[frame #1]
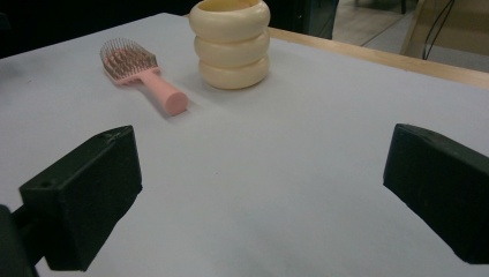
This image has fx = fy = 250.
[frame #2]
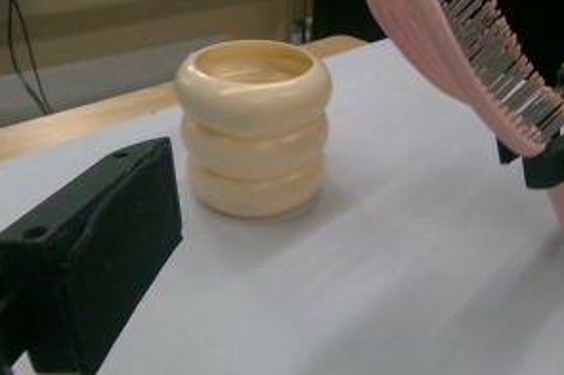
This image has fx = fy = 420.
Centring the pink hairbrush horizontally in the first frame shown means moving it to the right.
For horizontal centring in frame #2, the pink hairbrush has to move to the left.
